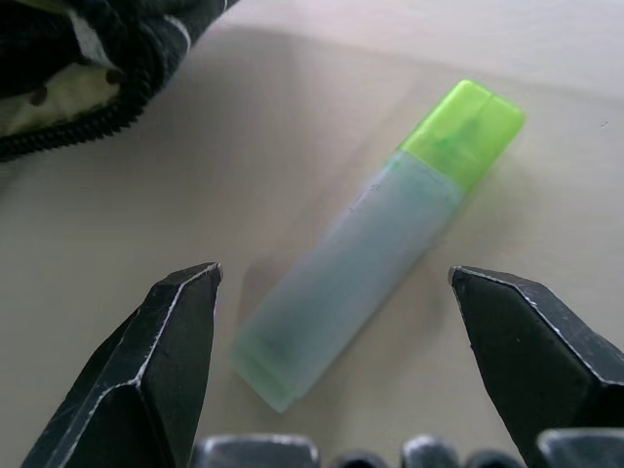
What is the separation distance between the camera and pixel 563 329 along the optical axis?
0.07 metres

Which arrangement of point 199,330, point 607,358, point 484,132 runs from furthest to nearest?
point 484,132, point 199,330, point 607,358

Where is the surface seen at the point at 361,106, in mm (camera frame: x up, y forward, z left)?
(46, 139, -20)

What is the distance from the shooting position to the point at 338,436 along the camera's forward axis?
0.330 feet

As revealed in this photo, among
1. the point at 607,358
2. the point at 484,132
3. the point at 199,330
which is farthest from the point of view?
the point at 484,132

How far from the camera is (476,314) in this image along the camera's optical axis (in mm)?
89

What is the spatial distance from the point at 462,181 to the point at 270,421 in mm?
87

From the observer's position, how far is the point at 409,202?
112mm

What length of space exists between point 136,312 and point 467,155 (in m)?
0.10

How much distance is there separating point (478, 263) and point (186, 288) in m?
0.08

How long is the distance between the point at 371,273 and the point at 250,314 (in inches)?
1.49

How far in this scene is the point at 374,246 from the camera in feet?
0.36

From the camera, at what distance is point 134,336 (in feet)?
0.21

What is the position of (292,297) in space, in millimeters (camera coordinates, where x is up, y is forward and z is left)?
(-18, 108, 4)

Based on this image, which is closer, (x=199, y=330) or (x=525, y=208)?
(x=199, y=330)

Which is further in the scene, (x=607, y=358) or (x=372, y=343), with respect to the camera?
(x=372, y=343)

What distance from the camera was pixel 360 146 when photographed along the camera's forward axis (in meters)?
0.13

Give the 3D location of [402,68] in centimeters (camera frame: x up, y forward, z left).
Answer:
(6.1, 14.2, -3.5)

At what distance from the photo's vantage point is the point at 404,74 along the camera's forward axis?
14.1cm

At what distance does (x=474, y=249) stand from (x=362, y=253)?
3.6 centimetres

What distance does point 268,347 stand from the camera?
0.10 meters

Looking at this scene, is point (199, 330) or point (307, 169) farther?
point (307, 169)

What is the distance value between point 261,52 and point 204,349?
11.5 centimetres
